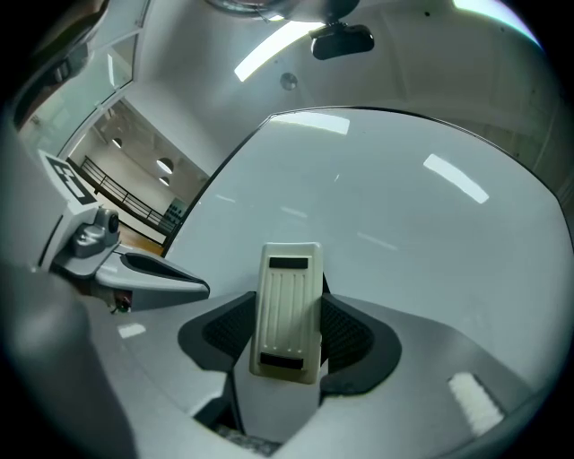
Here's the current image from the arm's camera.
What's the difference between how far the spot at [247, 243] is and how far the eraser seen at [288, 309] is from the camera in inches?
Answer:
Estimated 4.0 in.
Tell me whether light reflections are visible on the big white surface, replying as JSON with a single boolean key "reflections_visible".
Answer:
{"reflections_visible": true}
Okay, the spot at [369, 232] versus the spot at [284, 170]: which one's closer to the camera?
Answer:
The nearer one is the spot at [369, 232].
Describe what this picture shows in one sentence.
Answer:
A wide-angle view from a gripper shows its black-padded jaws around a cream rectangular object with two dark strips, in front of a glossy white tabletop in an indoor space.
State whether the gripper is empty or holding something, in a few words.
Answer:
Holding something
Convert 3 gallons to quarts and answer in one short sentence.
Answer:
3 gallons is 12 quarts.
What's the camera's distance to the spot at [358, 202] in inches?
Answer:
The spot at [358, 202] sits about 6.6 in away.
